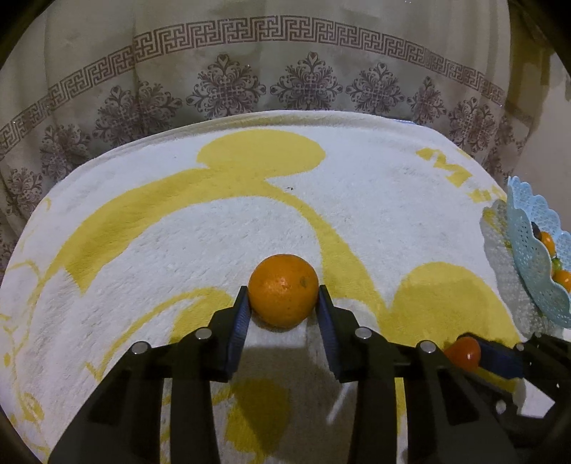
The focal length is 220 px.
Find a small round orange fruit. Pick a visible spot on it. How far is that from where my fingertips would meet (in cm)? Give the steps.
Where the fingertips would meet: pixel (282, 292), depth: about 13.1 cm
Small round orange fruit: pixel (282, 286), depth: about 10.4 cm
Forward = object depth - fingertip depth = 10.4 - 13.1 = -2.7 cm
Right of the fingertips: about 0.0 cm
Down from the fingertips: about -1.1 cm
Straight-line distance = sqrt(forward^2 + right^2 + down^2) = sqrt((-2.7)^2 + 0.0^2 + (-1.1)^2) = 2.9 cm
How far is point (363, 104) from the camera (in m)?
0.395
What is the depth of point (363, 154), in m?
0.246
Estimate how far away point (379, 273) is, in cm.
14.6
